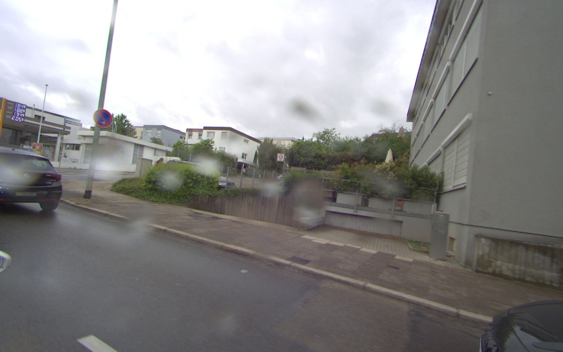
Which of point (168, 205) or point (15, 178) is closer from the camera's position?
point (15, 178)

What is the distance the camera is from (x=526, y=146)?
21.5 feet

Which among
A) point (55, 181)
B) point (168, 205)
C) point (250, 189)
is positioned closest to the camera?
point (55, 181)

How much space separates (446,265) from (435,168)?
7.17 m

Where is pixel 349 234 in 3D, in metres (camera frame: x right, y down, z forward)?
(2.25, 1.66, 9.77)

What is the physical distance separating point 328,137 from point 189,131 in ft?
101

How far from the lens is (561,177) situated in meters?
6.30

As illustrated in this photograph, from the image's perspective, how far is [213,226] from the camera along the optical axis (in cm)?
804

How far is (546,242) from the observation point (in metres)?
6.35

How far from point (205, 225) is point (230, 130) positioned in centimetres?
4629

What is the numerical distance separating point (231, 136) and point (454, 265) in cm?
4890

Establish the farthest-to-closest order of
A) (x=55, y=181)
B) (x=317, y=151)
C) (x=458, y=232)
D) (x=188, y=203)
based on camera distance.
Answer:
(x=317, y=151) > (x=188, y=203) > (x=458, y=232) > (x=55, y=181)

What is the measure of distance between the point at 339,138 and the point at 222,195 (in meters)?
58.2

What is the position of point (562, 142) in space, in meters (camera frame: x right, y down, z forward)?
(6.13, -0.87, 6.33)

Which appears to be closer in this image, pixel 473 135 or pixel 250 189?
pixel 473 135

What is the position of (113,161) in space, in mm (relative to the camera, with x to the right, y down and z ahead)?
(-18474, -2344, 31616)

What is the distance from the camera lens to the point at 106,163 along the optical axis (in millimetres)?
30914

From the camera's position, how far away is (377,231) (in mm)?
11398

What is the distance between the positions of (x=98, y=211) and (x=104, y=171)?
19.3m

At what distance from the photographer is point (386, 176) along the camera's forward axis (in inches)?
432

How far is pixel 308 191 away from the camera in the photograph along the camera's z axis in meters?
22.5

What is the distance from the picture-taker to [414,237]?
10678mm
